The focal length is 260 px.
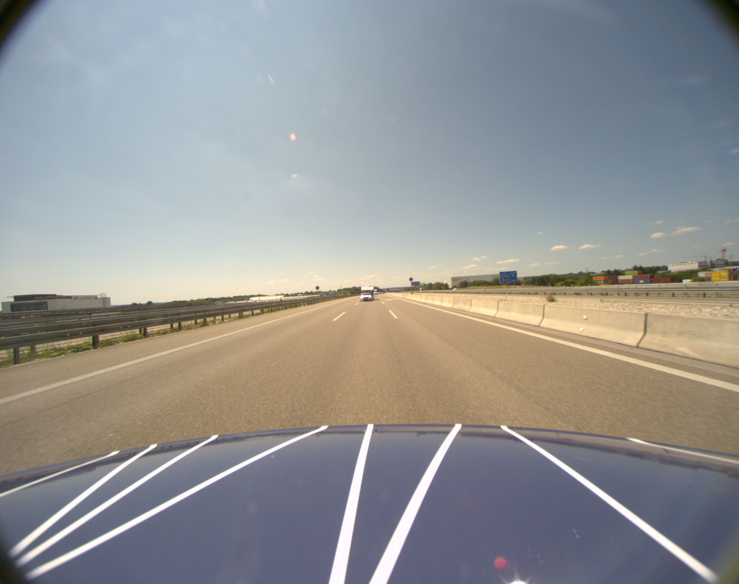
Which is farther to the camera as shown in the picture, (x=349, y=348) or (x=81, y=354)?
(x=81, y=354)

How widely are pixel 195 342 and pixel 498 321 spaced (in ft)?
42.3

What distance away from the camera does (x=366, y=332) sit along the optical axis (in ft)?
34.5

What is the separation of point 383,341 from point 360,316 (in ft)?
28.0

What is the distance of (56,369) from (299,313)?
15085mm

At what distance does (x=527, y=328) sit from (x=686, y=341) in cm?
492

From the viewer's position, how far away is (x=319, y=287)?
170ft

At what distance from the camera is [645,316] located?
6.54 metres

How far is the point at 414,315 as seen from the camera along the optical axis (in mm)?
16425

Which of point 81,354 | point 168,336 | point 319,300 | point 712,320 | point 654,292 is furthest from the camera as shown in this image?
point 319,300

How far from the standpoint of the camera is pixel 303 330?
459 inches

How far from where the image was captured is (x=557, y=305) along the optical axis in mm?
11025

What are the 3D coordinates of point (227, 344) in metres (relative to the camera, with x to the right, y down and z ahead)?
(-4.99, 1.73, 9.04)

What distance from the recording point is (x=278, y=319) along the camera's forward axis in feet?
57.5

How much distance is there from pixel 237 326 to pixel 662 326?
16329mm

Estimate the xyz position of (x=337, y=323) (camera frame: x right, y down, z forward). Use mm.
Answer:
(-1807, 1527, 14082)

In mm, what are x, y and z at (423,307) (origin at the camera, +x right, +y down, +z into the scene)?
(4696, 1126, 23193)

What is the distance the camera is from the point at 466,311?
55.3ft

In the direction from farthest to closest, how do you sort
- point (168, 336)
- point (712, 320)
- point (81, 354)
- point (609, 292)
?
point (609, 292) → point (168, 336) → point (81, 354) → point (712, 320)

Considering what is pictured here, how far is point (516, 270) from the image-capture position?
75.4 meters

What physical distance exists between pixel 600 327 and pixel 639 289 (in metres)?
25.2

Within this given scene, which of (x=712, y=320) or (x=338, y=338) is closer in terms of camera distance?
(x=712, y=320)
